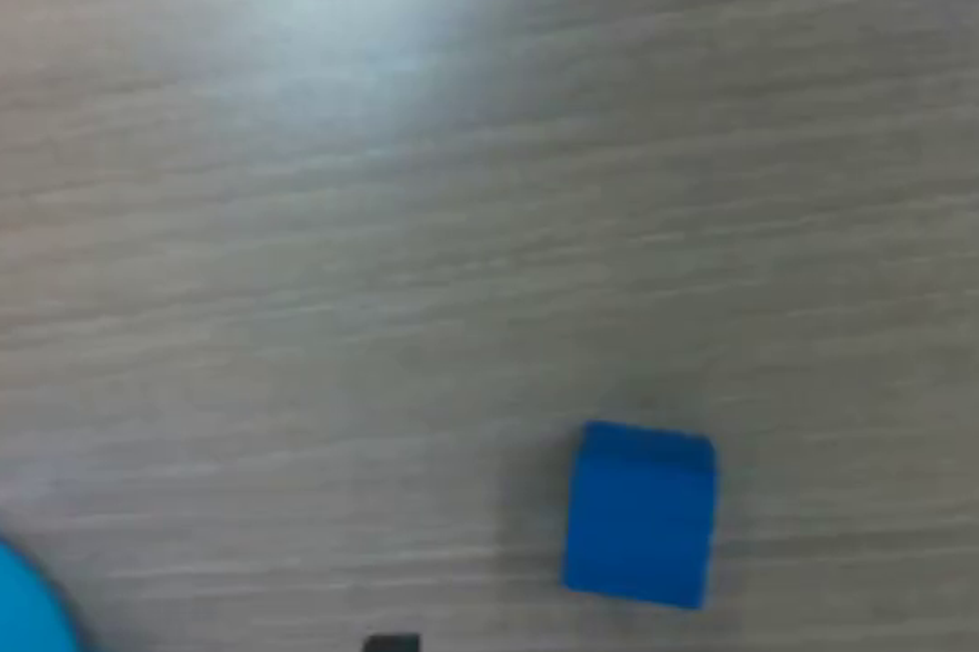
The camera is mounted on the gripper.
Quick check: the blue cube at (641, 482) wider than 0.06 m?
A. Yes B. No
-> B
